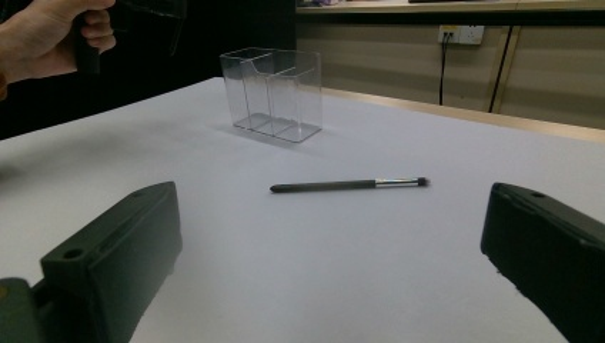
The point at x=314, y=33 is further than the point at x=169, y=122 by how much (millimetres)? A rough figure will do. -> 1177 millimetres
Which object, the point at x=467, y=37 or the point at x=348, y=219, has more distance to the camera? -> The point at x=467, y=37
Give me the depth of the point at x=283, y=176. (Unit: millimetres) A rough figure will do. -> 331 millimetres
